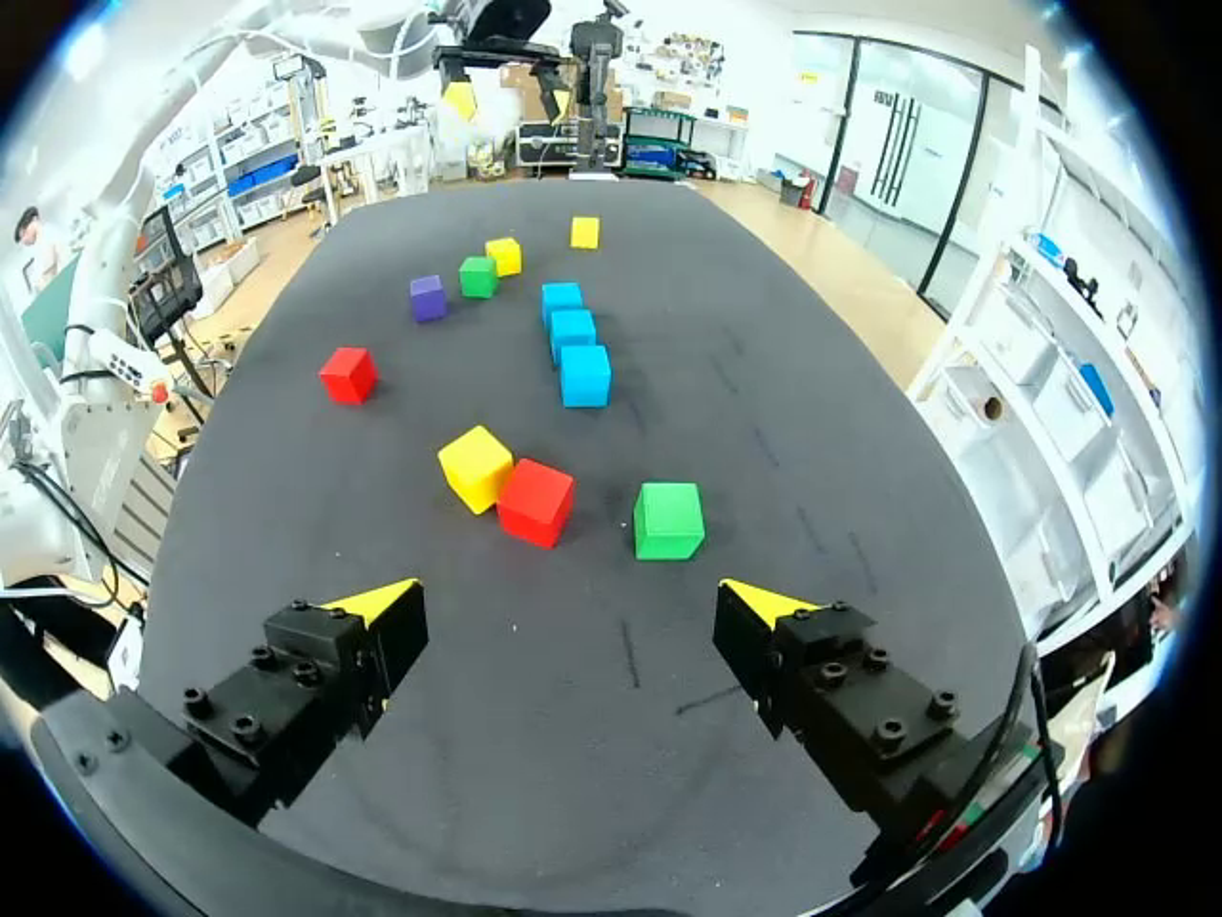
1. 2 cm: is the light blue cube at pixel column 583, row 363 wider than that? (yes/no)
Yes.
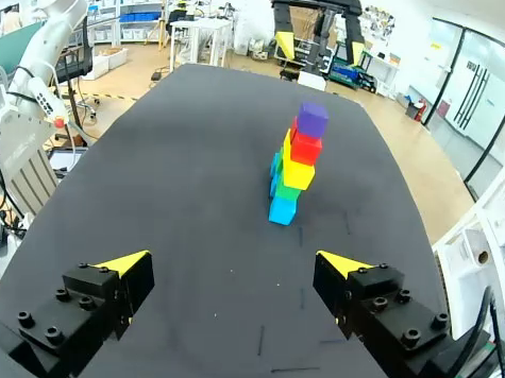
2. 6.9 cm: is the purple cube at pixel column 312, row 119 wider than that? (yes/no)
No.
